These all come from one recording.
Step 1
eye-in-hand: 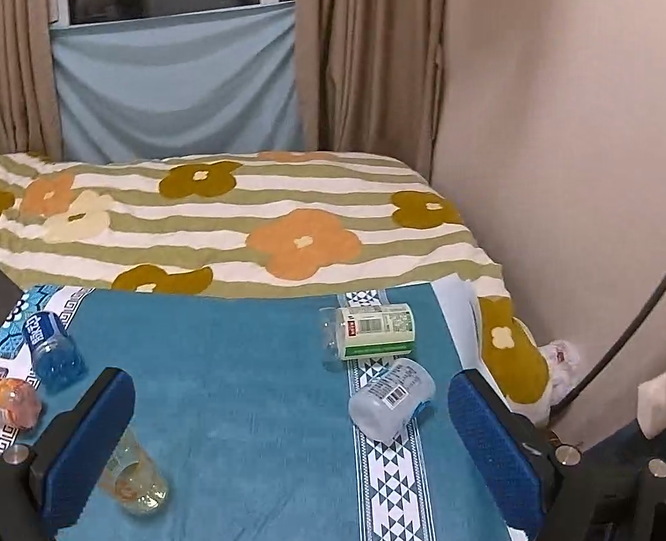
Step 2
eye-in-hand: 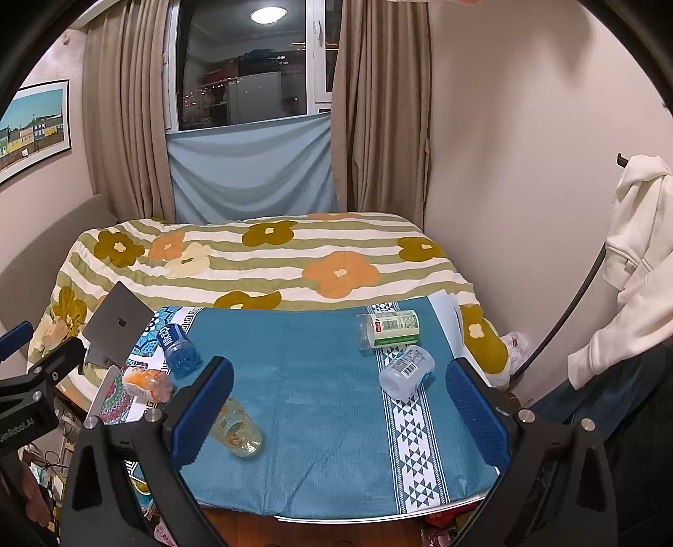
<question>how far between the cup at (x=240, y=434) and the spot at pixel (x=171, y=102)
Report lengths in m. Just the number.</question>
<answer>1.749</answer>
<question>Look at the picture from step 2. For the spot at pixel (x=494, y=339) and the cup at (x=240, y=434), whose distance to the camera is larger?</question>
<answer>spot at pixel (x=494, y=339)</answer>
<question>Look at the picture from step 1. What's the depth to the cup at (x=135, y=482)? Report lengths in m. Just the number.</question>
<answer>0.251</answer>
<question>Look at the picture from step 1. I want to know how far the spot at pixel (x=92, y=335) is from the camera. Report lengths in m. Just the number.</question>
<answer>0.430</answer>
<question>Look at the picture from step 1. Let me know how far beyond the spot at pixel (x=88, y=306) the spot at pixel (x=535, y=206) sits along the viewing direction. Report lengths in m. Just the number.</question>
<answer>0.427</answer>
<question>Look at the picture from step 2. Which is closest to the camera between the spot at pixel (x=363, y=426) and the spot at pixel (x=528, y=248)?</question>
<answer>spot at pixel (x=363, y=426)</answer>
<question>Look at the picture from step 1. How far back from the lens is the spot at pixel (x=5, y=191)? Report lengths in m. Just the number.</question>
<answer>0.968</answer>
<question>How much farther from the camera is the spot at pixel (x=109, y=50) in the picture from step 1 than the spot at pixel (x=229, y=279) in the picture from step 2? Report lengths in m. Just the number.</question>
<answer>0.232</answer>
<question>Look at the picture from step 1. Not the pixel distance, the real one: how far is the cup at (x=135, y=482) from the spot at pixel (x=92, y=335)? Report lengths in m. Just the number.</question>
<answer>0.254</answer>
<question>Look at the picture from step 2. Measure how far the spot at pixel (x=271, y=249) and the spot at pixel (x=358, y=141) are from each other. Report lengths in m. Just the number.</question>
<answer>0.797</answer>
